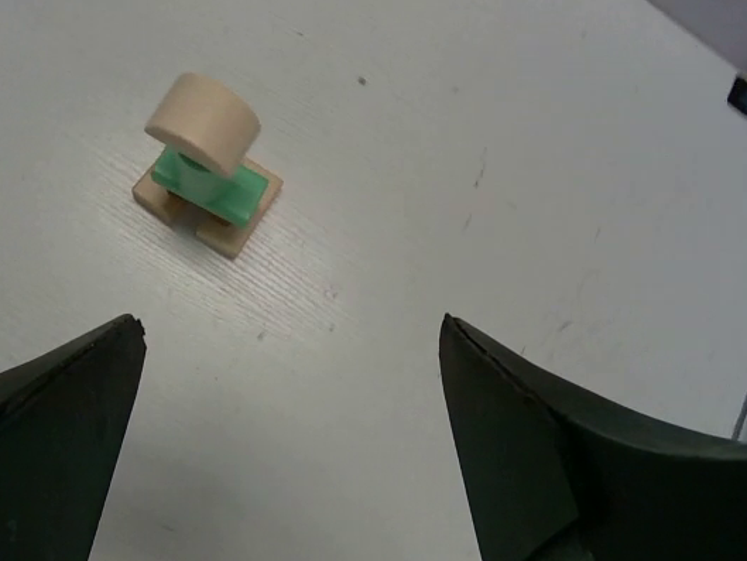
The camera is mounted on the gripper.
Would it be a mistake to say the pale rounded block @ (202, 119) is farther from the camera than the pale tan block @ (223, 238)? Yes
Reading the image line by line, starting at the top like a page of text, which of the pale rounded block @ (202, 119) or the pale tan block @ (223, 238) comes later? The pale tan block
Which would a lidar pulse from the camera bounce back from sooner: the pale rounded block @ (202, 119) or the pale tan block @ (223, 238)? The pale rounded block
